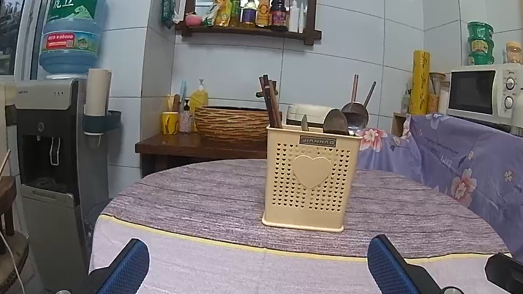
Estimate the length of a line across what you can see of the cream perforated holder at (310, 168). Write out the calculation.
Physical size ≈ 13.0 cm
Opposite edges: (266, 174), (351, 182)
Size in the image = √((351 - 266)² + (182 - 174)²) = 85 px
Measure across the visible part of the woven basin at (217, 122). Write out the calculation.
Physical size ≈ 13.0 cm
Opposite edges: (230, 140), (232, 107)
Size in the image = √((232 - 230)² + (140 - 107)²) = 33 px
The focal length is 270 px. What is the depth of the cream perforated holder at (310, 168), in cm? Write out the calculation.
Distance = focal length × physical size / size in the image = 270 × 13.0 / 85 = 41.3 cm
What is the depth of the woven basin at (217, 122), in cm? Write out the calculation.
Distance = focal length × physical size / size in the image = 270 × 13.0 / 33 = 106.4 cm
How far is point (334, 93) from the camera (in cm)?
143.0
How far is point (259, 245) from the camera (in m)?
0.36
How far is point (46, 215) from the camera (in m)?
0.81
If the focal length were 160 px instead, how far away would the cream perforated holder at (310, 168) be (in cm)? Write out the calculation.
Distance = focal length × physical size / size in the image = 160 × 13.0 / 85 = 24.5 cm
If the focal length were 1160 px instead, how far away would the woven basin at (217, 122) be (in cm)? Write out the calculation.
Distance = focal length × physical size / size in the image = 1160 × 13.0 / 33 = 457.0 cm
